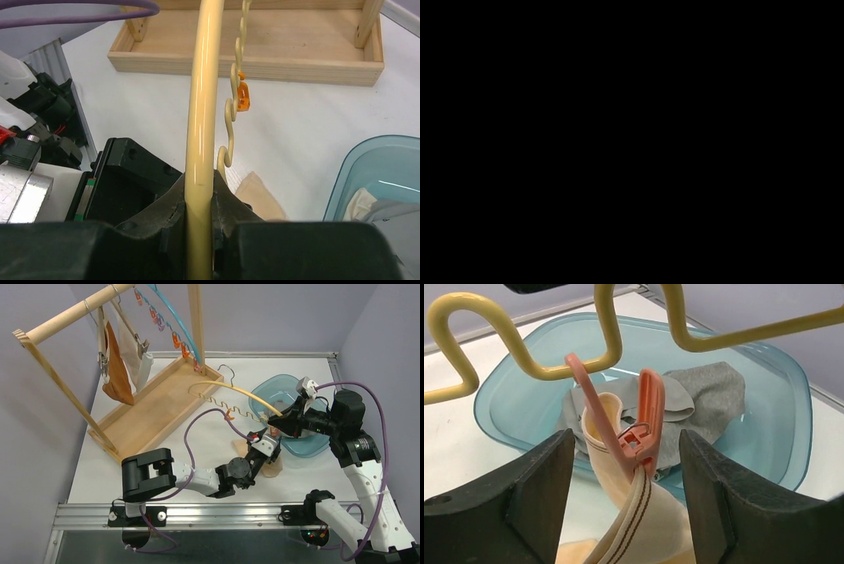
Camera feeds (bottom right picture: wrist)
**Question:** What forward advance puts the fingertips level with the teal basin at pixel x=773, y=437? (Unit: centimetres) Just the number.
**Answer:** 12.6

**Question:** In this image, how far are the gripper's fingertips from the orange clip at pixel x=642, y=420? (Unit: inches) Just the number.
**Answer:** 0.9

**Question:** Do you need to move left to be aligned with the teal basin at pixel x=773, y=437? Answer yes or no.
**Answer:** no

